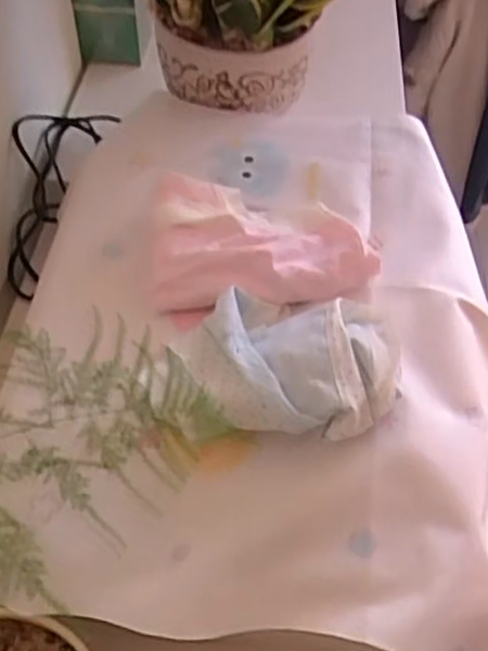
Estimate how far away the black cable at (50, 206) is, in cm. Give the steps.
Endpoints: (110, 114), (19, 298)
Real span ≈ 20.2 cm
Apparent span = √((110 - 19)² + (298 - 114)²) = 205 px
Focal length ≈ 730 px
Distance from the camera = focal length × real span / apparent span = 730 × 20.2 / 205 = 71.9 cm
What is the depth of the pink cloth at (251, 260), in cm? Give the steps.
Endpoints: (153, 223), (379, 272)
Real span ≈ 16.9 cm
Apparent span = √((379 - 153)² + (272 - 223)²) = 231 px
Distance from the camera = focal length × real span / apparent span = 730 × 16.9 / 231 = 53.4 cm
